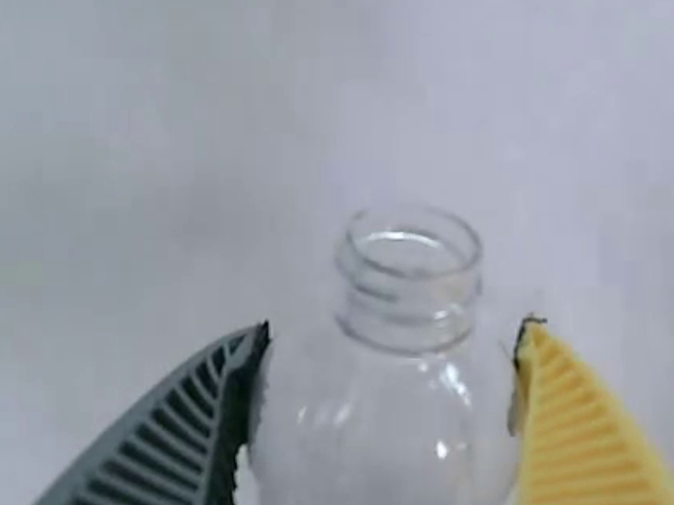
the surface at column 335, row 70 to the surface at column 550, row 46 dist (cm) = 6.4
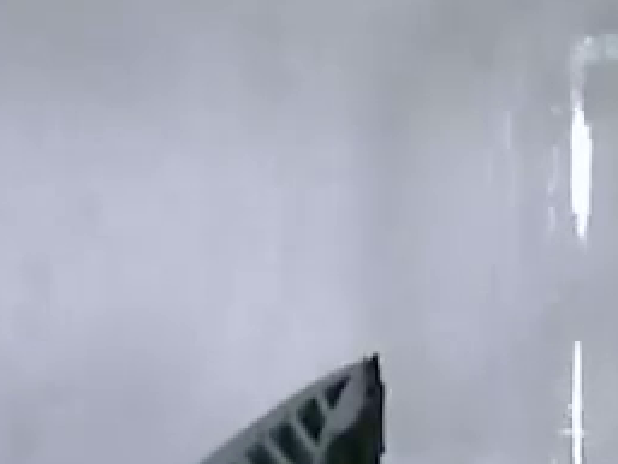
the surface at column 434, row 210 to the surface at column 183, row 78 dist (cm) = 4.3
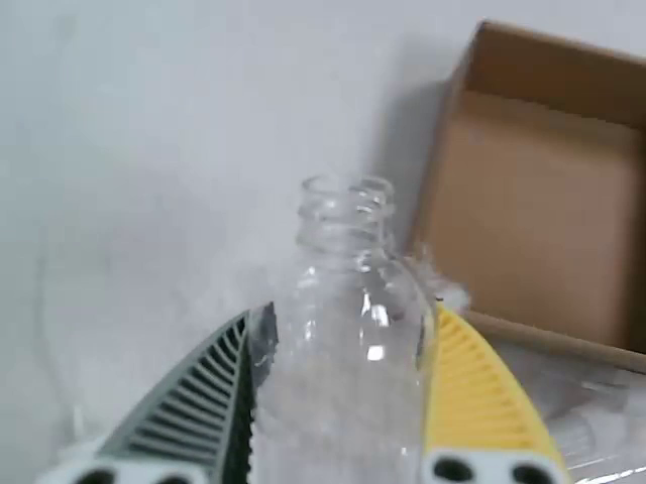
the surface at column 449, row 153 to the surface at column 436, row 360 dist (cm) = 18.3
